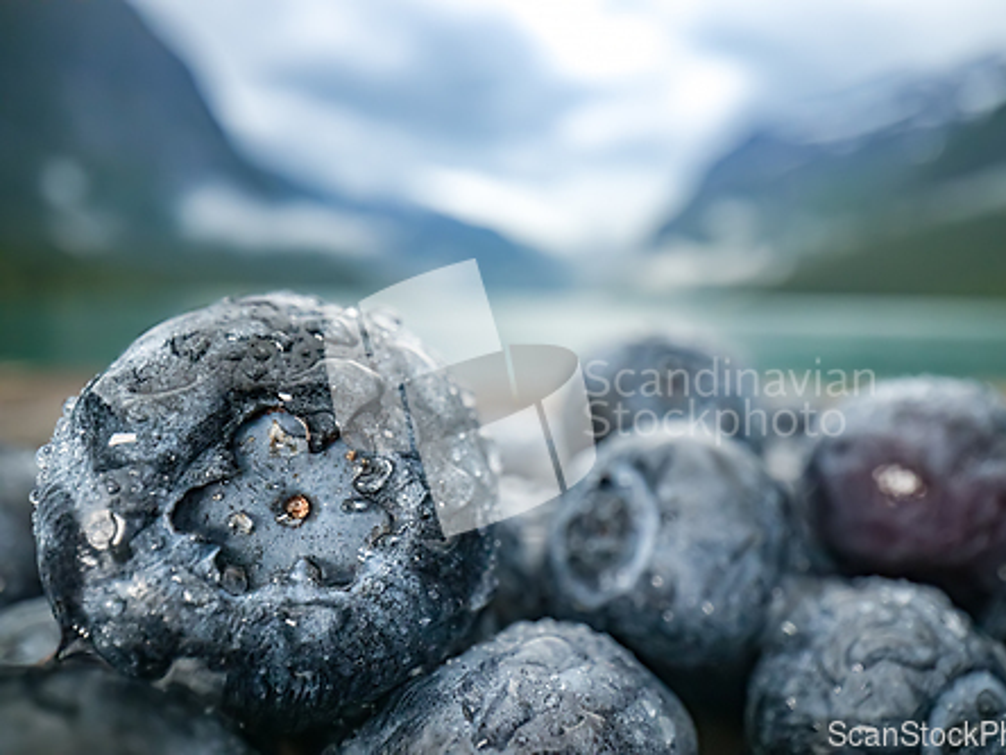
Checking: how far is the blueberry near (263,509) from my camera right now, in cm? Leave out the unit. 2.6
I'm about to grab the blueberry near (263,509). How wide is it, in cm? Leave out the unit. 1.6
